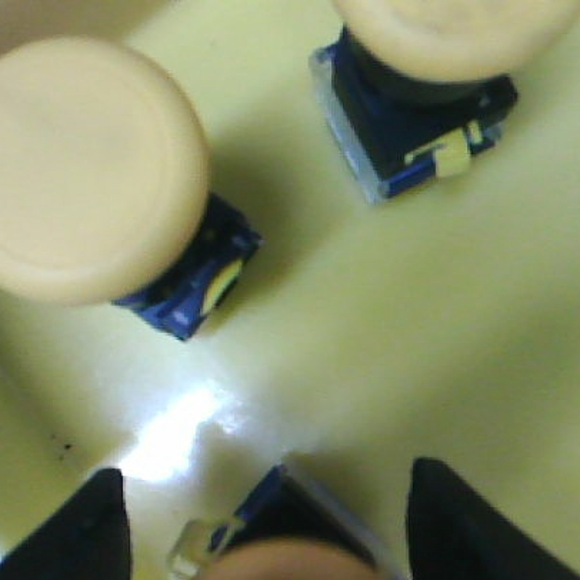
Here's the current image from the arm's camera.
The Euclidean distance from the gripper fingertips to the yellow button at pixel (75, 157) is sixty-five millimetres.
